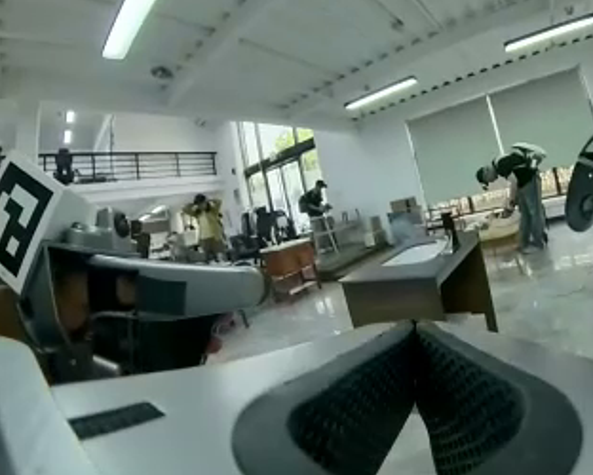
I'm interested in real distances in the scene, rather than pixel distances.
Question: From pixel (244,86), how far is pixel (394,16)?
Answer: about 2.13 metres

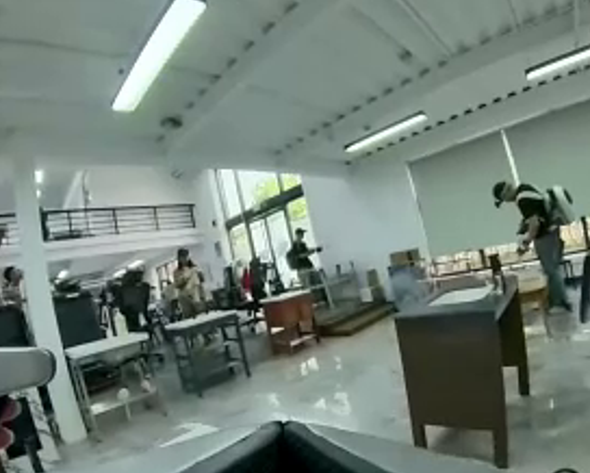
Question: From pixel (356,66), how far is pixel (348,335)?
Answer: about 3.38 metres

